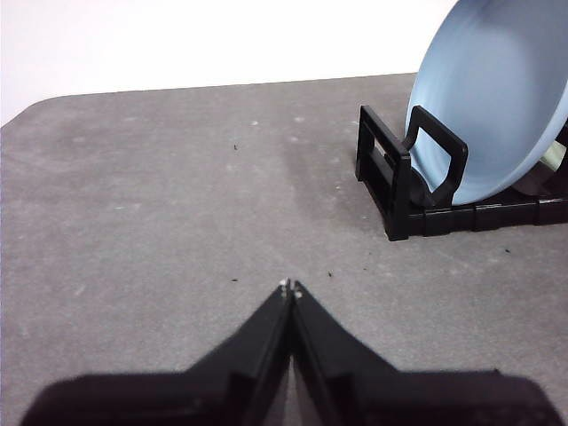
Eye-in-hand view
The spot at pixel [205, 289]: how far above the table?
0.0 centimeters
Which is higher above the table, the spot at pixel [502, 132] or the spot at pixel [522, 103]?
The spot at pixel [522, 103]
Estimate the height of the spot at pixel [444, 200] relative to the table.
2.8 centimeters
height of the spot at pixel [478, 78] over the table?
10.0 centimeters
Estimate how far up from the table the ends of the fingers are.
11.4 centimeters
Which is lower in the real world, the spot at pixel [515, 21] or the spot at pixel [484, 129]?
The spot at pixel [484, 129]
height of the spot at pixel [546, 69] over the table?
12.6 centimeters
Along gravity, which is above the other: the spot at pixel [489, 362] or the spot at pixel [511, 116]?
The spot at pixel [511, 116]
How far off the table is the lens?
21.0 centimeters
